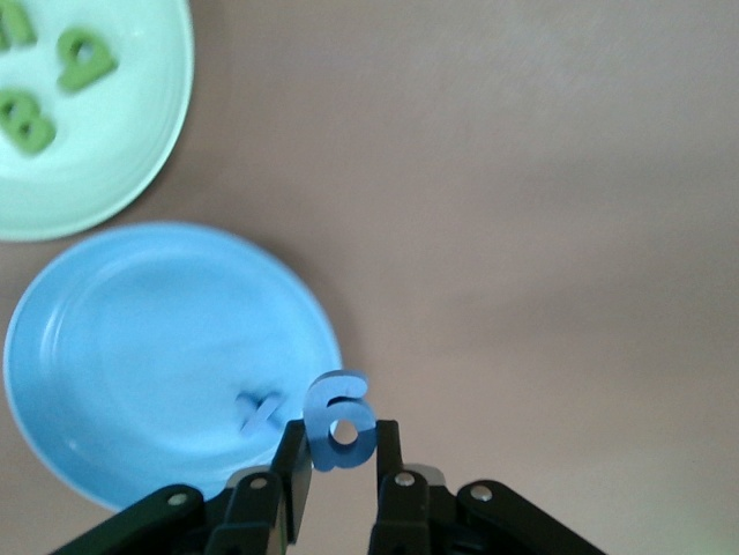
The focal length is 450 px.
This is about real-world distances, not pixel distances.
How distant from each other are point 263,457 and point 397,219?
0.184 m

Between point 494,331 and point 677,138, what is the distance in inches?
6.59

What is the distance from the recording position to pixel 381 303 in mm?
295

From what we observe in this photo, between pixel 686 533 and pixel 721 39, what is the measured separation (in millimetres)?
367

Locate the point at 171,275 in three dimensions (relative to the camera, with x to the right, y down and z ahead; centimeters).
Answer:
(-12.3, -0.2, 27.4)

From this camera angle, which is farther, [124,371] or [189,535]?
[124,371]

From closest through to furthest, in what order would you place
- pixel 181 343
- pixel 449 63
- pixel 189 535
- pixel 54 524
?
1. pixel 189 535
2. pixel 449 63
3. pixel 181 343
4. pixel 54 524

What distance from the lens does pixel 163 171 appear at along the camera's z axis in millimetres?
265

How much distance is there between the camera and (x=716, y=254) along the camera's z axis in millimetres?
301

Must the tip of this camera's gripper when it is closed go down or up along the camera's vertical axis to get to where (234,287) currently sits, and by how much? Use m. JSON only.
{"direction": "up", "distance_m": 0.055}

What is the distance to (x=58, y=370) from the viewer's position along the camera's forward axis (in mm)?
284

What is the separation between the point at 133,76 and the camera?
0.817 ft

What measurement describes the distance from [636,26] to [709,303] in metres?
0.191

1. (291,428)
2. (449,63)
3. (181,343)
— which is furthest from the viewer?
(181,343)

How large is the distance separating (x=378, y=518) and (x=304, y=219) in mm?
206

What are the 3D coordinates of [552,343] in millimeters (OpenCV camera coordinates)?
(126, 45, 310)

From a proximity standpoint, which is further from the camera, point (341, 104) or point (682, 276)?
point (682, 276)

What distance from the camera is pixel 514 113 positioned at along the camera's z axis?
0.270 metres

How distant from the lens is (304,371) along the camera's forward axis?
0.945 feet

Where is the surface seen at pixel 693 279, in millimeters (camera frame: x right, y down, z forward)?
(221, 0, 305)

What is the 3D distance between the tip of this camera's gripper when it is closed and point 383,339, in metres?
0.140

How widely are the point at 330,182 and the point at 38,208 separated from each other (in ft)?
0.562

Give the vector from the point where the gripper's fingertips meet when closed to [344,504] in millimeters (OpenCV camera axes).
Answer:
(-9, 108, 168)

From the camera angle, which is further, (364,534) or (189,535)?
(364,534)

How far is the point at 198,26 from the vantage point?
9.72 inches

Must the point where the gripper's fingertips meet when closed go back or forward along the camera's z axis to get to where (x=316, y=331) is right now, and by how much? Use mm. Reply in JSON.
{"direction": "forward", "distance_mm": 113}

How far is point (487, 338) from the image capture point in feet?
1.004
